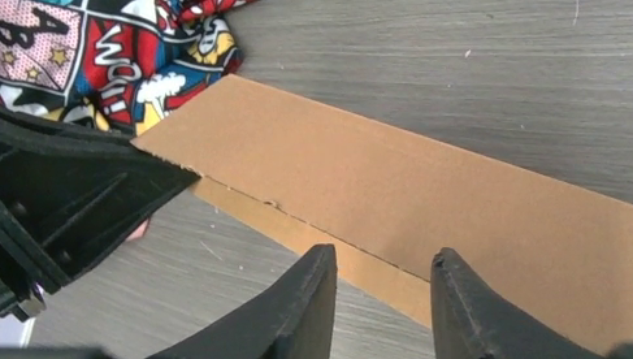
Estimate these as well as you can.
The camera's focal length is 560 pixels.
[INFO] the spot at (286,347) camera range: 8 centimetres
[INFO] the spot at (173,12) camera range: 58 centimetres
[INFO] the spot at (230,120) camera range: 27 centimetres
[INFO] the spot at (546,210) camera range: 18 centimetres
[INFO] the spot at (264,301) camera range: 11 centimetres
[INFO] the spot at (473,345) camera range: 8 centimetres
